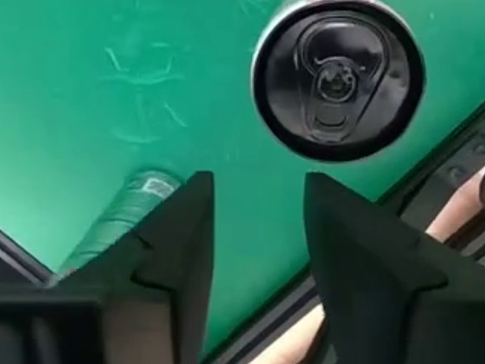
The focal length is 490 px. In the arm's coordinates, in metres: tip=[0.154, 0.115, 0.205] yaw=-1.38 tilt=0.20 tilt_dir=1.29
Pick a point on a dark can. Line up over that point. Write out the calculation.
Dark can: pixel (338, 69)
Spot straight below the gripper: (279, 120)
Offset right in the picture ≈ 0.019 m
Offset up in the picture ≈ 0.018 m
Picture right, in the arm's axes = (cos(yaw), sin(yaw)) = (cos(-1.38), sin(-1.38)) = (0.190, -0.982)
Picture up, in the arm's axes = (-sin(yaw), cos(yaw)) = (0.982, 0.190)
Move = offset right × picture right + offset up × picture up = 0.019 × (0.190, -0.982) + 0.018 × (0.982, 0.190) = (0.021, -0.015) m
Target = tip + move = (0.154, 0.115) + (0.021, -0.015) = (0.175, 0.100) m
Distance to move = √(0.021² + (-0.015)²) = 0.026 m
Already lined up (within 0.02 m)? 0.026 ≥ 0.02, so no
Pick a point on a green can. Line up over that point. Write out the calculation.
Green can: pixel (148, 187)
Spot straight below the gripper: (279, 120)
Offset right in the picture ≈ -0.090 m
Offset up in the picture ≈ -0.087 m
Picture right, in the arm's axes = (cos(yaw), sin(yaw)) = (cos(-1.38), sin(-1.38)) = (0.190, -0.982)
Picture up, in the arm's axes = (-sin(yaw), cos(yaw)) = (0.982, 0.190)
Move = offset right × picture right + offset up × picture up = -0.090 × (0.190, -0.982) + (-0.087) × (0.982, 0.190) = (-0.103, 0.072) m
Target = tip + move = (0.154, 0.115) + (-0.103, 0.072) = (0.051, 0.187) m
Distance to move = √((-0.103)² + 0.072²) = 0.126 m
Already lined up (within 0.02 m)? 0.126 ≥ 0.02, so no
